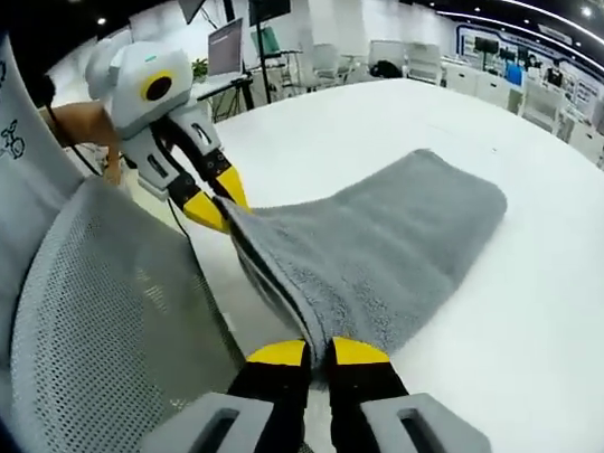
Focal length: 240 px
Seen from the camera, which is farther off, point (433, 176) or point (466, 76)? point (466, 76)
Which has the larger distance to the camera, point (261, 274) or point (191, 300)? point (191, 300)
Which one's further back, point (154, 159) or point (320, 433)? point (154, 159)
